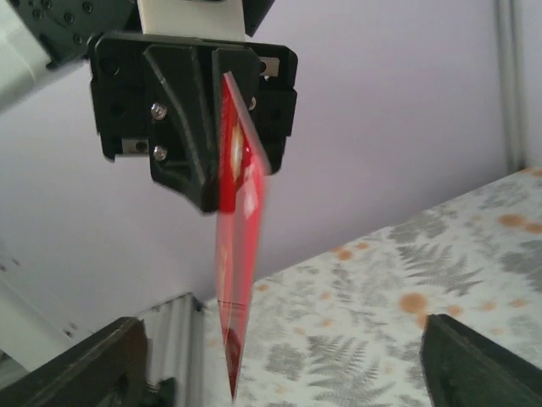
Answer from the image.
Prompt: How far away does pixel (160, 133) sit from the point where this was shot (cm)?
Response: 16.8 centimeters.

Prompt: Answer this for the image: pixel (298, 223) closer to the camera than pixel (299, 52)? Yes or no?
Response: No.

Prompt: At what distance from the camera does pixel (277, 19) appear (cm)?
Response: 57.1 centimeters.

